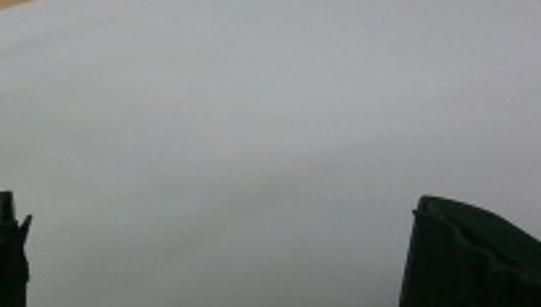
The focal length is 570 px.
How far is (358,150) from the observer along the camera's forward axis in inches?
12.44

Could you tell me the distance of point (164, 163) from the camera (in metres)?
0.291

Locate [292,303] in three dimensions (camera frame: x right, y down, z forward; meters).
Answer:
(0.008, 0.059, 0.224)

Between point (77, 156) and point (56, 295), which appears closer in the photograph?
point (56, 295)

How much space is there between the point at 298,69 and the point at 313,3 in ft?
0.384

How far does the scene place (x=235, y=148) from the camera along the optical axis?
30.8cm

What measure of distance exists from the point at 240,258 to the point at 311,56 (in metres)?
0.199

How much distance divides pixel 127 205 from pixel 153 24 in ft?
0.688

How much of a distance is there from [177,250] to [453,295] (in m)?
0.165

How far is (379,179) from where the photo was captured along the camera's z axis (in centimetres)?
29.6

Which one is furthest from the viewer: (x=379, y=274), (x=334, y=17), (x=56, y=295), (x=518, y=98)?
(x=334, y=17)

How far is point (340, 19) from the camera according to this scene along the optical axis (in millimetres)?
458

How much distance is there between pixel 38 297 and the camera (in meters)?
0.210

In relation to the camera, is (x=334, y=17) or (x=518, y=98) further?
(x=334, y=17)

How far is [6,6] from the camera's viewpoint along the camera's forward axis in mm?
444

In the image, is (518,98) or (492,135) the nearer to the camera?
(492,135)

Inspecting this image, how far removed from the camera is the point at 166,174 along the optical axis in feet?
0.932

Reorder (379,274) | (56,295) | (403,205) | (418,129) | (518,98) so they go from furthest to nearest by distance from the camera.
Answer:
(518,98)
(418,129)
(403,205)
(379,274)
(56,295)

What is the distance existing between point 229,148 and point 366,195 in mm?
74

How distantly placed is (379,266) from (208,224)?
7.5cm

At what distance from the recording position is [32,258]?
227mm

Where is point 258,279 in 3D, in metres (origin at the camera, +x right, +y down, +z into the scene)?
(-0.005, 0.051, 0.232)

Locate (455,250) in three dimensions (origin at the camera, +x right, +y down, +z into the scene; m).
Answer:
(0.027, 0.015, 0.091)
